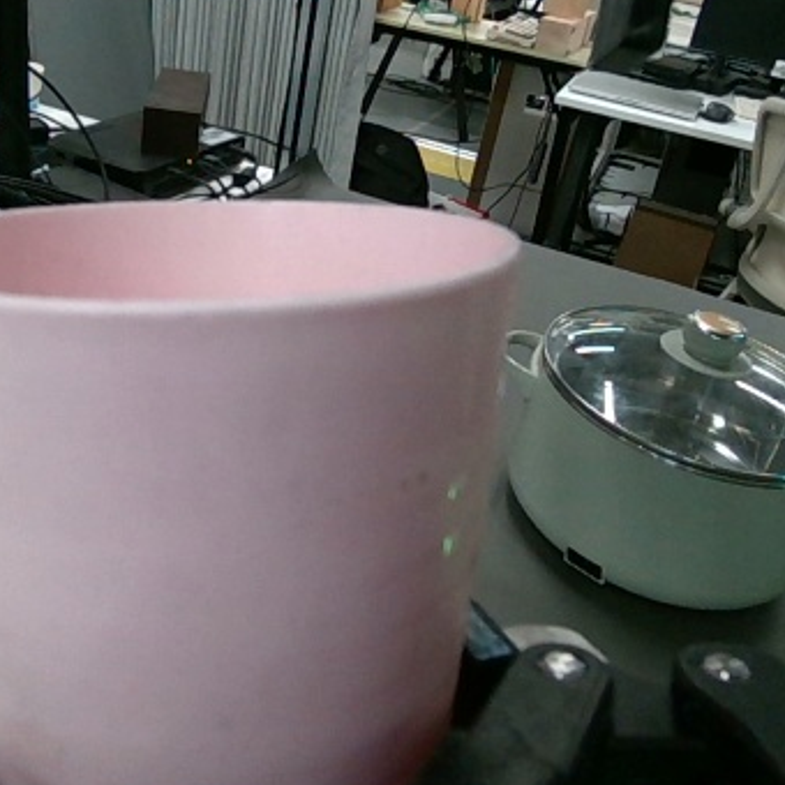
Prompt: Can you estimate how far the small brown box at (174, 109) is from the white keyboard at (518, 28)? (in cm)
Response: 170.9 cm

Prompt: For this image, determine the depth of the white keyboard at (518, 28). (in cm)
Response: 264.4 cm

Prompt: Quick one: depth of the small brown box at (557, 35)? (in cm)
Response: 251.6 cm

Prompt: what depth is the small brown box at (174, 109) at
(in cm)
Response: 123.4 cm

